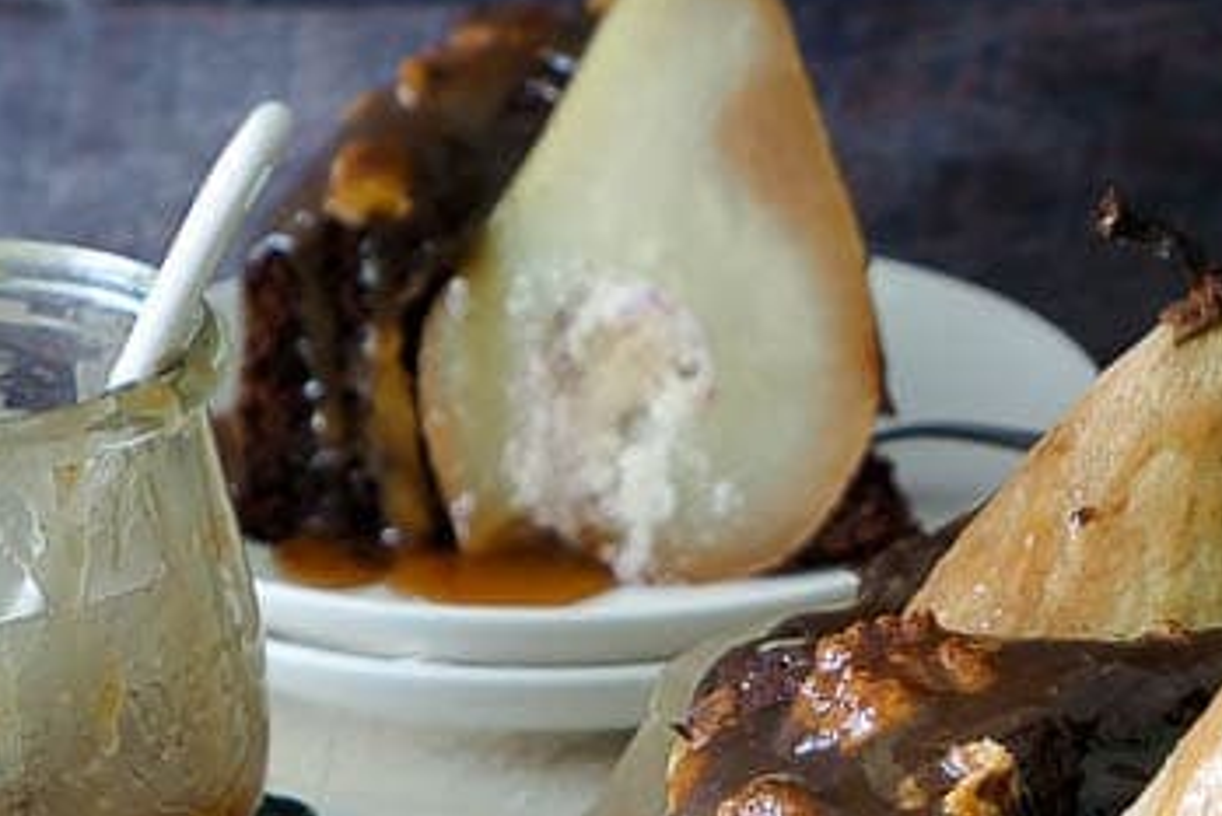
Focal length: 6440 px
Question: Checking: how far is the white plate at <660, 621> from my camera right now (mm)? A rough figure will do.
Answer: 891 millimetres

